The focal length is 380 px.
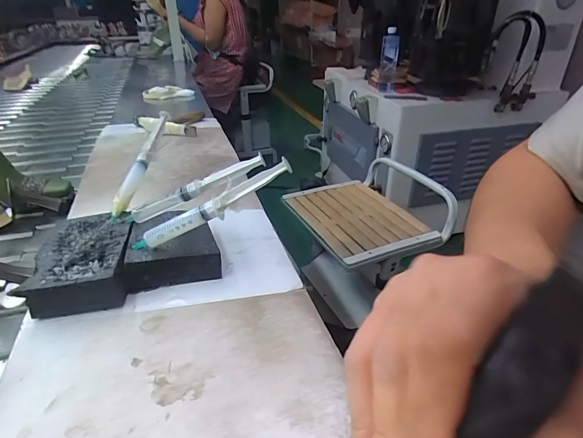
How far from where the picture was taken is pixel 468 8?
1.30m

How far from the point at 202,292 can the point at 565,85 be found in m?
1.74

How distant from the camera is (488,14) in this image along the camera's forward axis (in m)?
1.34

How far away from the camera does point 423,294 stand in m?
0.17

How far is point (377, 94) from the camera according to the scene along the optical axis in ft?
4.97

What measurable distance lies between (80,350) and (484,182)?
382 mm

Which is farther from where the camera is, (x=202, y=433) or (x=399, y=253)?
(x=399, y=253)

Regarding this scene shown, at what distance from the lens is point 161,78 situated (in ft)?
6.13

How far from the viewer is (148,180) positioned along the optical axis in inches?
22.39

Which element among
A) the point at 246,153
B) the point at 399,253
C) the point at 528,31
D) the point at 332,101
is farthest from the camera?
the point at 246,153

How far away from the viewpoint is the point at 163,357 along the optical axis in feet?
0.97

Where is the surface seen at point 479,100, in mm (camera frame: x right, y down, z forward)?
(718, -451, 1444)

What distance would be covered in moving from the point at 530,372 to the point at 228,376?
0.678 feet

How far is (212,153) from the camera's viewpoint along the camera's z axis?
69.4cm

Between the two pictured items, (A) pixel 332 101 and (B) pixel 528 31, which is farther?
(A) pixel 332 101

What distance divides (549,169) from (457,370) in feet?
0.90

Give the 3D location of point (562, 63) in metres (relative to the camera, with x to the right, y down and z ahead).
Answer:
(1.037, -0.597, 1.450)

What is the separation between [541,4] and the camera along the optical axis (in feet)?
4.27

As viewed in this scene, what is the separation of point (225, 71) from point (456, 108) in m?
1.38

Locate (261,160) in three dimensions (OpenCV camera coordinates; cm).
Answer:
(-3.1, -6.0, 38.9)

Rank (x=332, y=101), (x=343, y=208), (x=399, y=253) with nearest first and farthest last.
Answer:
(x=399, y=253) < (x=343, y=208) < (x=332, y=101)

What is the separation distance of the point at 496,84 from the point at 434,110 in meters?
0.26

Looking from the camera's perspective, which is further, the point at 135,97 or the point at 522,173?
the point at 135,97
